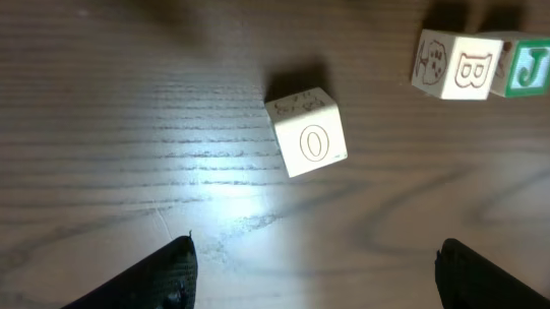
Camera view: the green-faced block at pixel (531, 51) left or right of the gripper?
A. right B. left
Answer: A. right
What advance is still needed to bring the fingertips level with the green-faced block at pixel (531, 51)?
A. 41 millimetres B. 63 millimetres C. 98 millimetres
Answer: C. 98 millimetres
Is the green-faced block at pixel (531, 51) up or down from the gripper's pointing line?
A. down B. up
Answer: B. up
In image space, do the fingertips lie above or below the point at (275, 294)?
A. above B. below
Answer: A. above
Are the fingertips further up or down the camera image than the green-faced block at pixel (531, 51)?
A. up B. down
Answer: B. down
